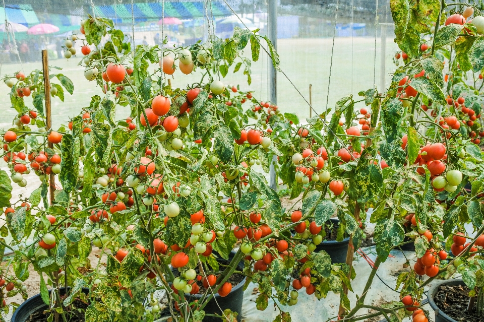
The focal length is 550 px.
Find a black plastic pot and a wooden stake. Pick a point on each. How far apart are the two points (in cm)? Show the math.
Black plastic pot: pixel (335, 247), depth: about 268.0 cm
Wooden stake: pixel (48, 113), depth: about 207.9 cm
Offset in the image plane: about 133.8 cm
Depth offset = 268.0 - 207.9 = 60.1 cm
Straight-line distance = sqrt(offset in the image plane^2 + depth offset^2) = sqrt(133.8^2 + 60.1^2) = 146.7 cm
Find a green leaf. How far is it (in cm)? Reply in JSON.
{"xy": [69, 162], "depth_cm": 167.3}
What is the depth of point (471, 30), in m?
1.593
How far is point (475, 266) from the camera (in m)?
1.827
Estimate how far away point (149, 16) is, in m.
3.349
